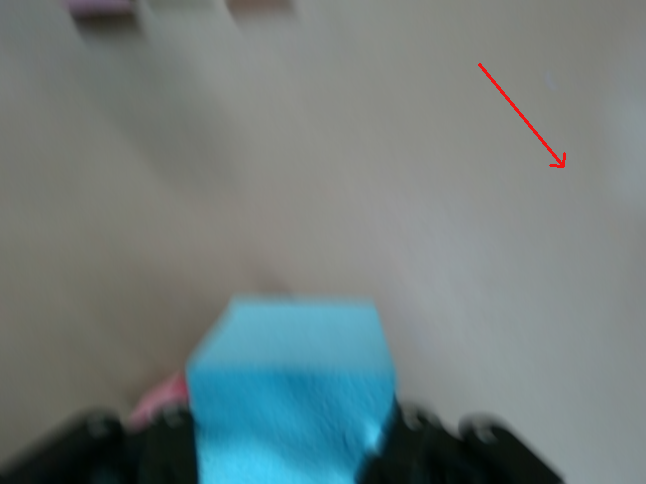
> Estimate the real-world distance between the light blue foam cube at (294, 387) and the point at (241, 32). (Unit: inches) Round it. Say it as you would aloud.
Fifteen inches.
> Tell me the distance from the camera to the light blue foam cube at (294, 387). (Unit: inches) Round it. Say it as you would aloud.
Four inches.
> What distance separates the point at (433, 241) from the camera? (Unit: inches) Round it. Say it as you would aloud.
Eighteen inches.
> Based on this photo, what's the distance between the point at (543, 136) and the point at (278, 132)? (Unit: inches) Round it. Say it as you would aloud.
Eleven inches.
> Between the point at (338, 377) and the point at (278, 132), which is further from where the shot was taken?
The point at (278, 132).
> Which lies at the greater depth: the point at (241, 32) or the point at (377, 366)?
The point at (241, 32).
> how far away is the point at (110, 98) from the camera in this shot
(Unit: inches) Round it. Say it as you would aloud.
Fifteen inches.
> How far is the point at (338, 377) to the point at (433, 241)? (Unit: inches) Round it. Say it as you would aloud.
Fourteen inches.
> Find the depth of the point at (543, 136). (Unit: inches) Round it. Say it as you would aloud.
Seventeen inches.
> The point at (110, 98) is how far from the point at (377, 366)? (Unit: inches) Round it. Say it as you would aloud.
Sixteen inches.
